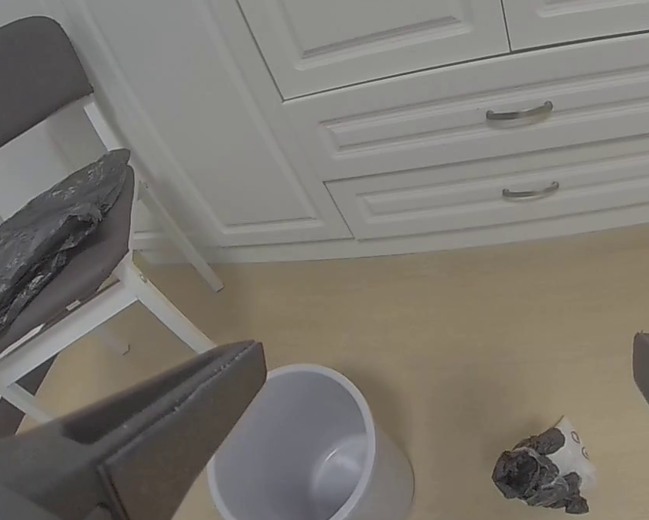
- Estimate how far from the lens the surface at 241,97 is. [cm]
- 70.6 centimeters
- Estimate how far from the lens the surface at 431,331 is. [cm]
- 78.6 centimeters
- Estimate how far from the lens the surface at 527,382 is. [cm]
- 63.2 centimeters
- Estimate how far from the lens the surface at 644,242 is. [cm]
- 65.2 centimeters
